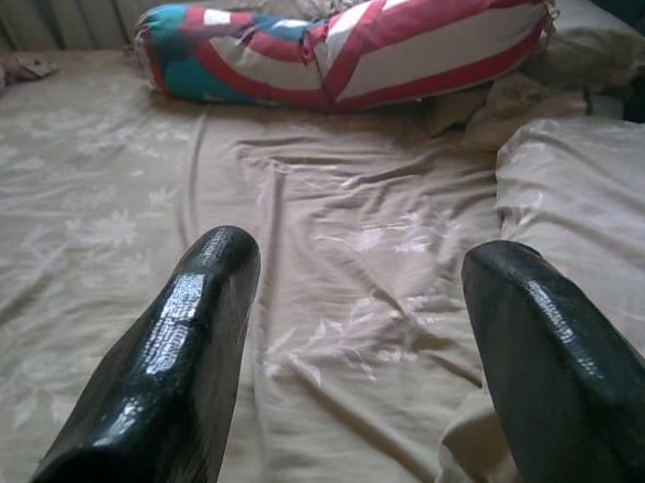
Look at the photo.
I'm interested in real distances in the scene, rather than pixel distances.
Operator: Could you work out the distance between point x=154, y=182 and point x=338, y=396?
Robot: 53.6 cm
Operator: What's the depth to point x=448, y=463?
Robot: 36.6 cm
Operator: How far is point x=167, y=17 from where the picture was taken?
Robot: 98.8 cm
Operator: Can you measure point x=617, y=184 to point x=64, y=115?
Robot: 108.8 cm
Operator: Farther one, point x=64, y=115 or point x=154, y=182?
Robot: Point x=64, y=115
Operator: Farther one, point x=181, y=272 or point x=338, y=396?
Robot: Point x=338, y=396
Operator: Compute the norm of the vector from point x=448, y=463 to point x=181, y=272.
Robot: 36.4 cm
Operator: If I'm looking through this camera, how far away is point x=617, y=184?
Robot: 54.8 cm
